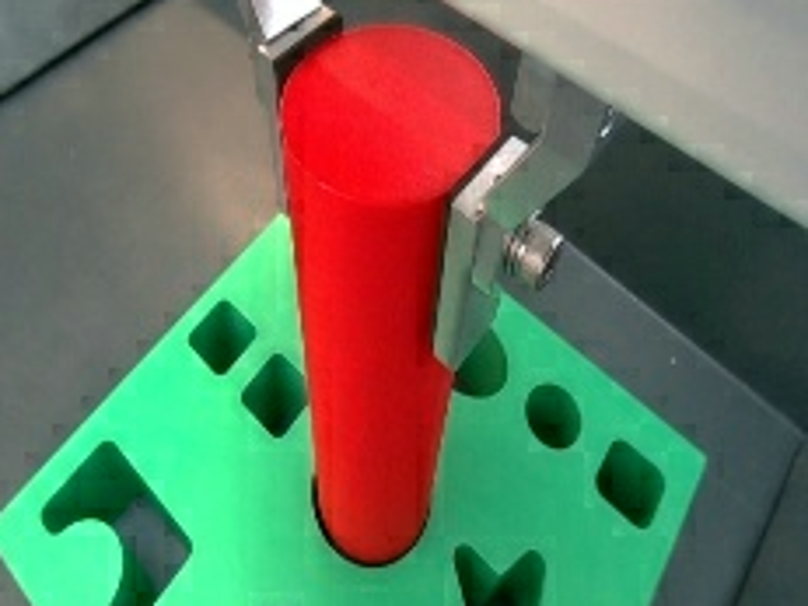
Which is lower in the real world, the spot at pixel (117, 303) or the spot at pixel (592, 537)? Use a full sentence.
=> Of the spot at pixel (117, 303) and the spot at pixel (592, 537), the spot at pixel (117, 303) is lower.
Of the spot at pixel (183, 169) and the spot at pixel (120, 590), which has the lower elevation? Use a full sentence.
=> The one that's lower is the spot at pixel (183, 169).
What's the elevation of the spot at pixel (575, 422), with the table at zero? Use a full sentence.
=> Measured up from the table, the spot at pixel (575, 422) is at 1.8 inches.
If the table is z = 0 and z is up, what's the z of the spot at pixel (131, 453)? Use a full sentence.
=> The spot at pixel (131, 453) is 2.0 inches above the table.
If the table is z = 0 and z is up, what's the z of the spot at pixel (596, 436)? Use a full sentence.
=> The spot at pixel (596, 436) is 2.0 inches above the table.
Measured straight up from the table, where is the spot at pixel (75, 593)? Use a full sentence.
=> The spot at pixel (75, 593) is 2.0 inches above the table.
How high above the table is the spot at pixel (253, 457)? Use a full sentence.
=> The spot at pixel (253, 457) is 2.0 inches above the table.
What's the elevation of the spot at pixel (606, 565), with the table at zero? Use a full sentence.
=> Measured up from the table, the spot at pixel (606, 565) is at 2.0 inches.
